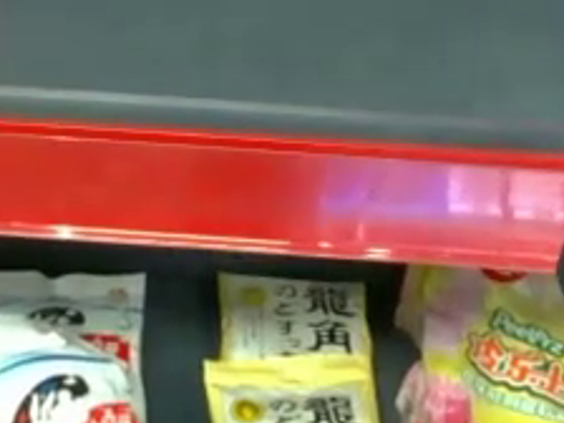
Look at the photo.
depth reading for the spot at pixel (x=28, y=134) = 26.5 cm.
depth reading for the spot at pixel (x=76, y=220) = 27.4 cm.
depth reading for the spot at pixel (x=409, y=56) = 31.2 cm.
depth reading for the spot at pixel (x=139, y=41) = 30.2 cm.
depth reading for the spot at pixel (x=484, y=331) = 57.8 cm.
depth reading for the spot at pixel (x=137, y=99) = 27.4 cm.
depth to the spot at pixel (x=195, y=260) = 74.6 cm.
